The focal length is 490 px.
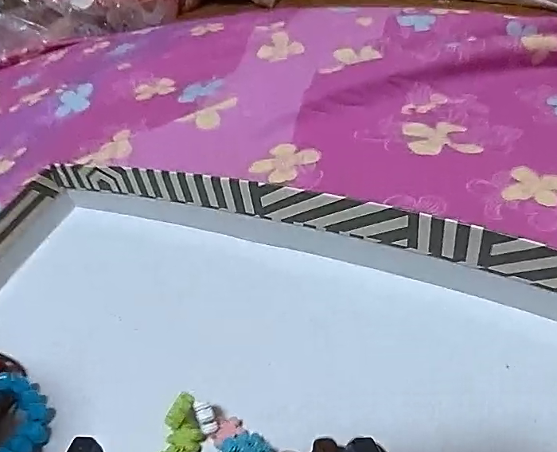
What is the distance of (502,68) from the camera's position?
34.6 centimetres

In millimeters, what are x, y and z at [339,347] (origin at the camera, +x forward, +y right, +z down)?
(189, 25, 47)

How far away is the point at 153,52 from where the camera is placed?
52.4 cm

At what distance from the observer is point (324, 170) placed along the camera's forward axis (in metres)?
0.29

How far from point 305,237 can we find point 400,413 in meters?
0.09

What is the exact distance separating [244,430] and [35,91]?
20.80 inches

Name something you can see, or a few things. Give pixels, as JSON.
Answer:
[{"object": "blue bead bracelet", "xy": [29, 411]}]

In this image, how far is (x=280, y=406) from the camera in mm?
174

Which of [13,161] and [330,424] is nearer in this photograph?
[330,424]

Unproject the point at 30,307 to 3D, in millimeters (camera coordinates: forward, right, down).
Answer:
(239, -134, 41)

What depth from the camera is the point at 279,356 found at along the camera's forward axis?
190mm

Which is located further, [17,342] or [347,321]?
[17,342]

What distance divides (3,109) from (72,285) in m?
0.40

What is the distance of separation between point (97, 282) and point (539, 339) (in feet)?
0.70

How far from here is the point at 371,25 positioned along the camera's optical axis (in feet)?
1.44

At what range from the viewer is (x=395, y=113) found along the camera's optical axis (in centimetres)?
32.4

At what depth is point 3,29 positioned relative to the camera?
0.69 metres

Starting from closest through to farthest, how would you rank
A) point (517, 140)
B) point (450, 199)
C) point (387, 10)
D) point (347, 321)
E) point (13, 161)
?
point (347, 321) → point (450, 199) → point (517, 140) → point (13, 161) → point (387, 10)
